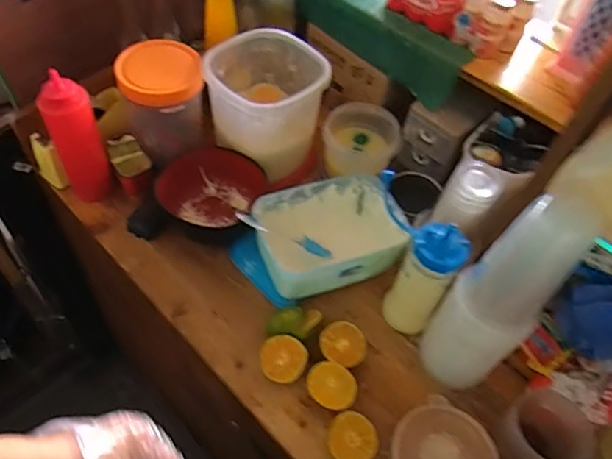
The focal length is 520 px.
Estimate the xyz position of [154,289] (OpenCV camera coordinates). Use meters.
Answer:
(-0.213, 0.084, 0.719)

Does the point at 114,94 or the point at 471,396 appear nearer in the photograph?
the point at 471,396

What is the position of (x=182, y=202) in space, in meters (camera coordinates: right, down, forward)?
(-0.191, -0.042, 0.795)

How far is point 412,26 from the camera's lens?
0.807 metres

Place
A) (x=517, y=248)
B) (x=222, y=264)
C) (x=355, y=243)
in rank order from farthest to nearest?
(x=355, y=243)
(x=222, y=264)
(x=517, y=248)

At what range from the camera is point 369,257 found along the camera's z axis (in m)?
0.705

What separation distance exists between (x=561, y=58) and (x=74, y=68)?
73.0 cm

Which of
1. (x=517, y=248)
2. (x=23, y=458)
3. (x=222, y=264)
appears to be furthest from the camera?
(x=222, y=264)

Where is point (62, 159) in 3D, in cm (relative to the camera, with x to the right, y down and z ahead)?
(-37.8, -10.8, 78.3)

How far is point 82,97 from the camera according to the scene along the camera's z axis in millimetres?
690

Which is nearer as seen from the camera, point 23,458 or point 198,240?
point 23,458

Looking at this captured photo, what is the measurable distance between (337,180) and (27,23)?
0.507m

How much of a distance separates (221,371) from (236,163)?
1.096 ft

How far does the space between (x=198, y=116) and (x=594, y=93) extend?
0.587m

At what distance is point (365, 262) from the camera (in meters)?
0.714

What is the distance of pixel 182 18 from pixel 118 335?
2.663 ft

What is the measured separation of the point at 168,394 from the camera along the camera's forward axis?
1294 mm

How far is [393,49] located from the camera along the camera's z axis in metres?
0.786

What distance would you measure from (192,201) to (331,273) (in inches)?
10.31

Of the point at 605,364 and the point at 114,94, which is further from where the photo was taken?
the point at 114,94

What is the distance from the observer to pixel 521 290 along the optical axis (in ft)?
1.731

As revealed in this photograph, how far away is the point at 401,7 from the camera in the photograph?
0.799m

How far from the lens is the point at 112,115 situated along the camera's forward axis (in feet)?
2.768
